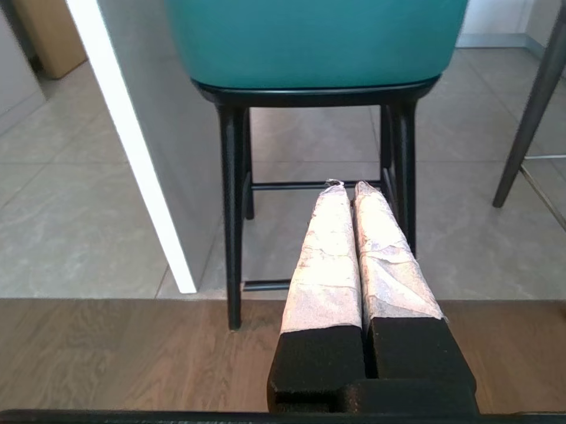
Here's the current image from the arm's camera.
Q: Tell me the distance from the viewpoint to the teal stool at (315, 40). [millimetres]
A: 450 mm, roughly.
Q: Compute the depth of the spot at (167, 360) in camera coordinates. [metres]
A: The spot at (167, 360) sits about 0.831 m away.
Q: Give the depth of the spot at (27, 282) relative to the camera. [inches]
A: Close to 40.8 in.
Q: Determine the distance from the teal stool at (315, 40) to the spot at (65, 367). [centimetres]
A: Around 82.5 cm, point to point.
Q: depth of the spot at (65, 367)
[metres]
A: Somewhere near 0.841 m.
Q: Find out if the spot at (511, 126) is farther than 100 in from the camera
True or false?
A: False.
